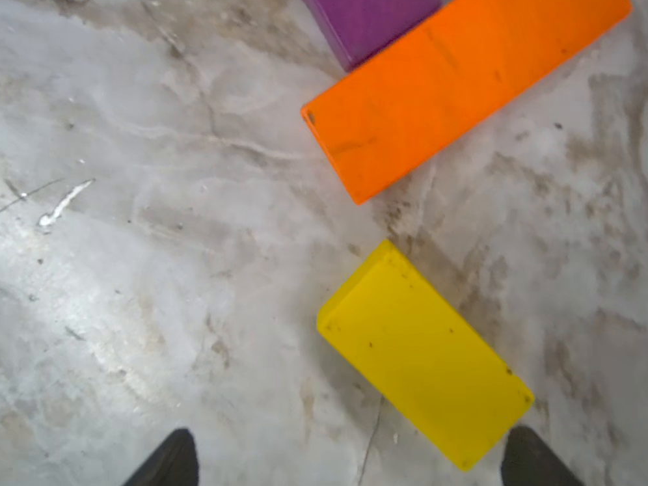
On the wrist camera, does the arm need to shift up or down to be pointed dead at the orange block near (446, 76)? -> up
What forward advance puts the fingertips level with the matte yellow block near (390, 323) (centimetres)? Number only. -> 3.0
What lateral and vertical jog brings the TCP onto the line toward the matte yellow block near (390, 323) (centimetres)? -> right: 0.9 and up: 0.7
